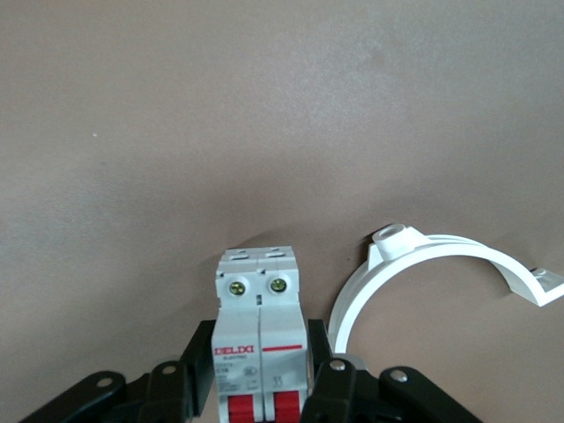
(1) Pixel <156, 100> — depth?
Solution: around 6.5 inches
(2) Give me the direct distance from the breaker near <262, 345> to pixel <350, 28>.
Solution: around 5.9 inches
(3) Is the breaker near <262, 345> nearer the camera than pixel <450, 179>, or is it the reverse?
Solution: the breaker near <262, 345>
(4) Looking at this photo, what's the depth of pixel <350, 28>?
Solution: around 6.5 inches
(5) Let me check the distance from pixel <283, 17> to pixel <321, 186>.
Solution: around 3.3 inches
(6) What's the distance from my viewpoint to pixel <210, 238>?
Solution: around 7.1 inches
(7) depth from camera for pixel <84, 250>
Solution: around 7.0 inches
